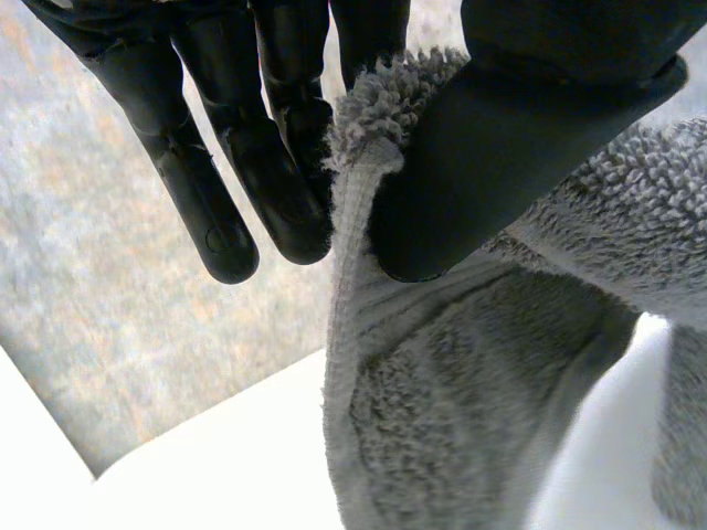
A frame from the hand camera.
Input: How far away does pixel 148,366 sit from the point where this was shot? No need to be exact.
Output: 662 millimeters.
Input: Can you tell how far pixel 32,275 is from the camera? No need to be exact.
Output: 603 millimeters.
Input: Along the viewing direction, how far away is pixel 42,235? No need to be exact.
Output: 599 millimeters.
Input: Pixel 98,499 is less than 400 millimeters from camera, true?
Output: No.
